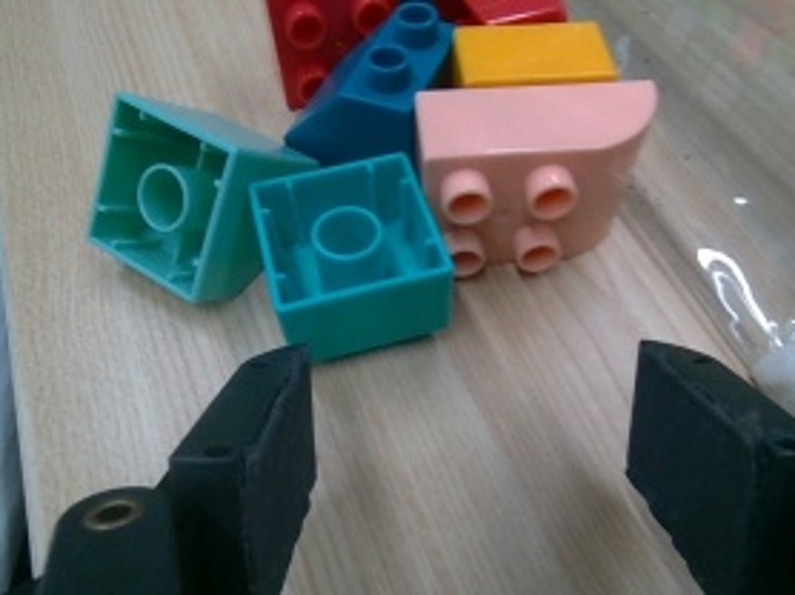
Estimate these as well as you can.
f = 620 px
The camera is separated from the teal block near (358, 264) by eleven centimetres.
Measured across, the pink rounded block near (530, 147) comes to four centimetres.
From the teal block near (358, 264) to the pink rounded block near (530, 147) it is four centimetres.
